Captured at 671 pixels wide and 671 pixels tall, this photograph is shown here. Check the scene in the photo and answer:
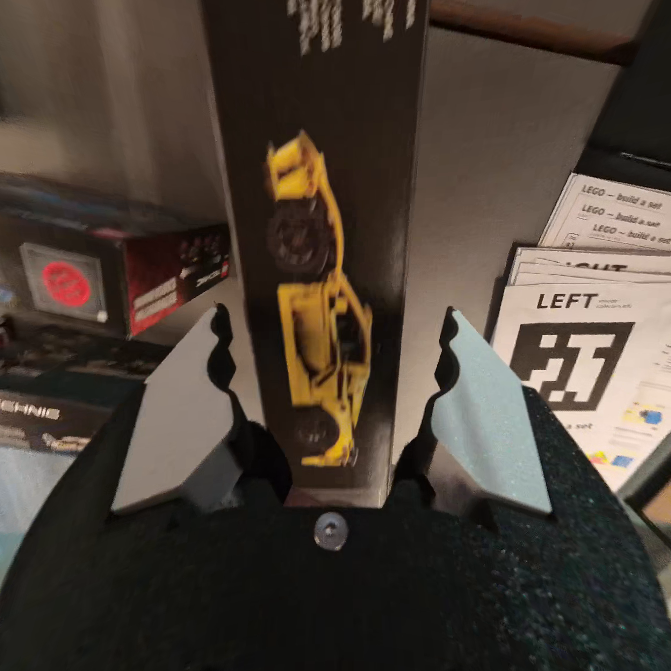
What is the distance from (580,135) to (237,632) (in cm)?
46.3

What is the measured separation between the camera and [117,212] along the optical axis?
10.05 inches

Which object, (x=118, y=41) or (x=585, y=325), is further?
(x=585, y=325)

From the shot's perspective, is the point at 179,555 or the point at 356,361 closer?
the point at 179,555

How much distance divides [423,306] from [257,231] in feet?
1.042

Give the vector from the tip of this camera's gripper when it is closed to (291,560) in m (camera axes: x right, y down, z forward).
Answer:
(-0.007, 0.051, -0.106)

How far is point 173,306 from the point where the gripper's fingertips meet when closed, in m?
0.187

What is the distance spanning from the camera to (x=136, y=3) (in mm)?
276

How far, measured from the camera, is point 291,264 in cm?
11.6

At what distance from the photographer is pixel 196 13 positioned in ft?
0.912

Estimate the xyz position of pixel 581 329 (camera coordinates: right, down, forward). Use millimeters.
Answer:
(337, -9, 386)

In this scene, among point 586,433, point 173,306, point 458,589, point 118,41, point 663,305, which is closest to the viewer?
point 458,589

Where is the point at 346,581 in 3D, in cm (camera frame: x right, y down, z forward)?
(0.2, 3.8, 4.4)

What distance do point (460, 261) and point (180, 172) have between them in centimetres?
36.0

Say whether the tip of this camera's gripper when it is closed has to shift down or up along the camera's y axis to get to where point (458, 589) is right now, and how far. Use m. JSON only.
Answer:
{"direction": "down", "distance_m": 0.053}

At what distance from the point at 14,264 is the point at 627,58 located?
56.2cm

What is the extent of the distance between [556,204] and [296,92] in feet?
1.208

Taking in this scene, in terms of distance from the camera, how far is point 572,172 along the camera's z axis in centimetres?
31.7

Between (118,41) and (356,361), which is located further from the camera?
(118,41)

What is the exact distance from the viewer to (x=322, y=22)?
85 mm

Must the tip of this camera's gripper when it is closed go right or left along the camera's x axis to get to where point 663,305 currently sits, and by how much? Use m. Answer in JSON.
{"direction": "right", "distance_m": 0.429}

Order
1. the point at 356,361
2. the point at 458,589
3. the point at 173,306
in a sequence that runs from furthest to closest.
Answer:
the point at 173,306
the point at 356,361
the point at 458,589

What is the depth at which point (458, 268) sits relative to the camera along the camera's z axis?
366 mm

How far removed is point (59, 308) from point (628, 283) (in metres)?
0.592

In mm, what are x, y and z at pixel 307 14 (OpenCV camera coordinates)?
(-8, -96, 85)

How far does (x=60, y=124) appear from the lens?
32.0 centimetres

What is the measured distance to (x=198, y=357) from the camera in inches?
3.80
